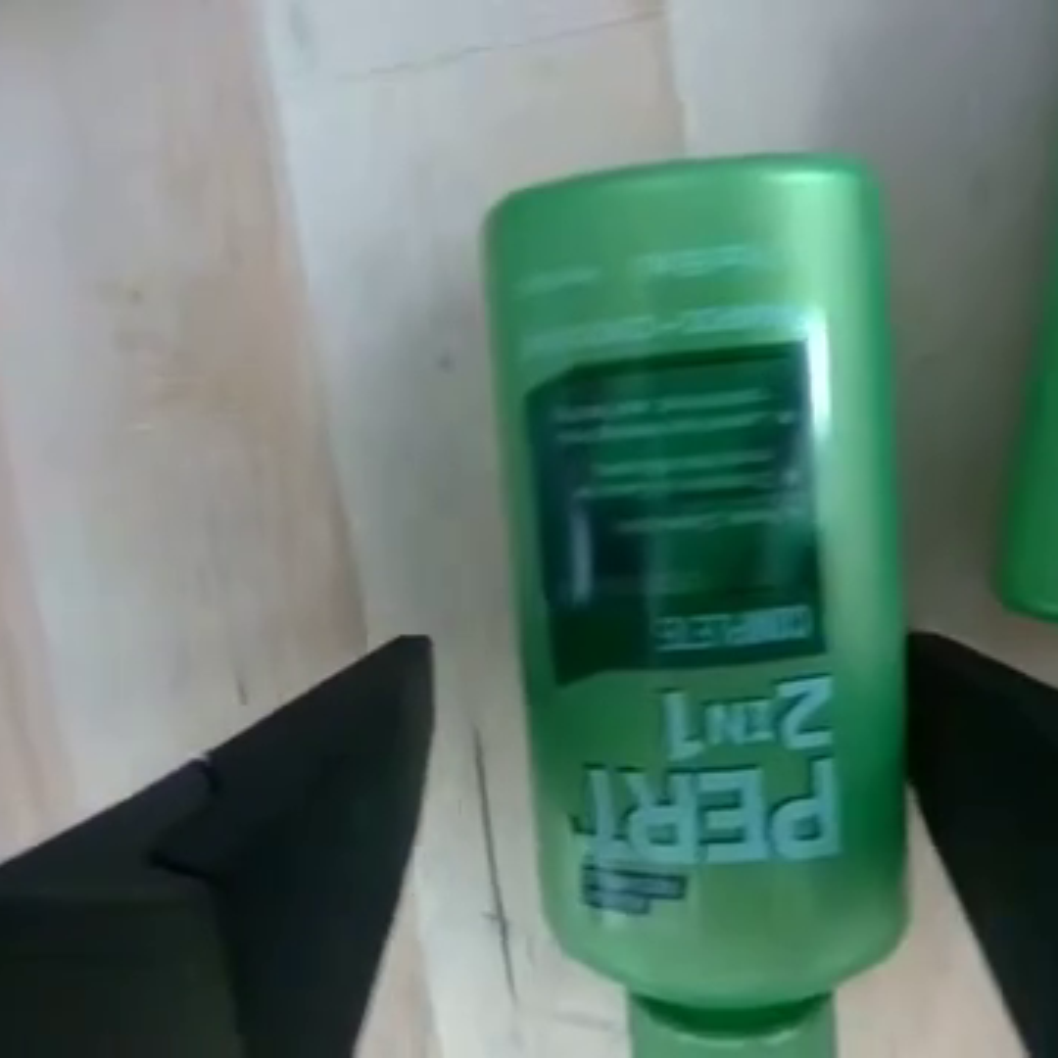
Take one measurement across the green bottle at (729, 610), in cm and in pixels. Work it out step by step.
Physical size ≈ 3.3 cm
Edges: (521, 627), (899, 597)
Size in the image = √((899 − 521)² + (627 − 597)²) = 379 px
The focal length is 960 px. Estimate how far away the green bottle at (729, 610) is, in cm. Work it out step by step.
Depth = focal length × physical size ÷ size in the image = 960 × 3.3 ÷ 379 = 8.4 cm
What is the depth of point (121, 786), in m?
0.118
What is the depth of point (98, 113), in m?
0.107
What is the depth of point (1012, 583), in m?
0.085
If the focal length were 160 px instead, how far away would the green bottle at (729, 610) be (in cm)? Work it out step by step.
Depth = focal length × physical size ÷ size in the image = 160 × 3.3 ÷ 379 = 1.4 cm
